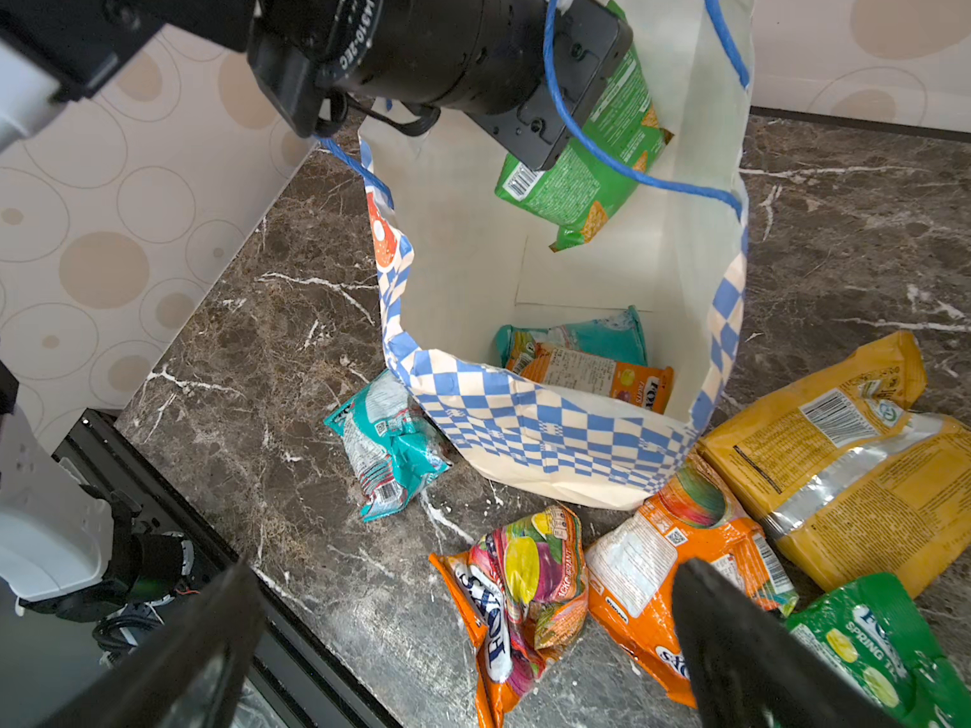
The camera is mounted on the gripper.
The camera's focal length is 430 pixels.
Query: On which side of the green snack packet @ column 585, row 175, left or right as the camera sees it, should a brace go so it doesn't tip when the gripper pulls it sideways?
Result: Left
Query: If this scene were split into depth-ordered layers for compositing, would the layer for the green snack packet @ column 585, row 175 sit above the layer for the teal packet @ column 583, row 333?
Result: Yes
